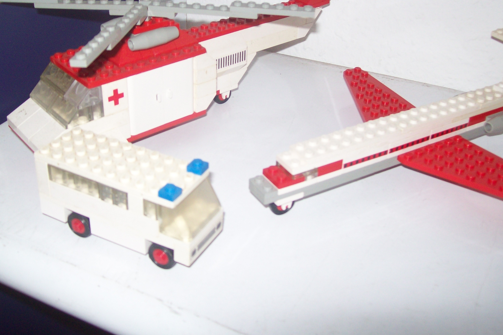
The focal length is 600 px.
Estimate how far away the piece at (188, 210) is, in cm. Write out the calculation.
Endpoints: (160, 231), (217, 198)
True span ≈ 3.0 cm
Span in the image = √((217 − 160)² + (231 − 198)²) = 66 px
Distance from the camera = focal length × true span / span in the image = 600 × 3.0 / 66 = 27.3 cm
